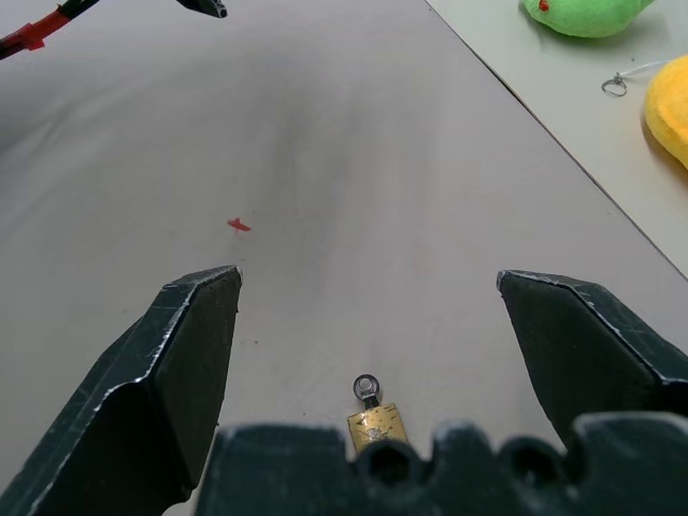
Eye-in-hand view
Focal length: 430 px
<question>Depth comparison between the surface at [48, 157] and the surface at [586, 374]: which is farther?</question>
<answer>the surface at [48, 157]</answer>
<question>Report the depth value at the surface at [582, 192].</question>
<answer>~10 inches</answer>
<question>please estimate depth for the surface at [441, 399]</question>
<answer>~8 inches</answer>
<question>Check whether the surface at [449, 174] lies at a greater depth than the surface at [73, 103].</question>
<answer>no</answer>
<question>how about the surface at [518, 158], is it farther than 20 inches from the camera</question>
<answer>no</answer>
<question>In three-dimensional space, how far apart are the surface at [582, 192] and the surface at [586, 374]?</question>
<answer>~9 inches</answer>
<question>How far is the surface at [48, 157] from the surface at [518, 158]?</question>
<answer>~13 inches</answer>
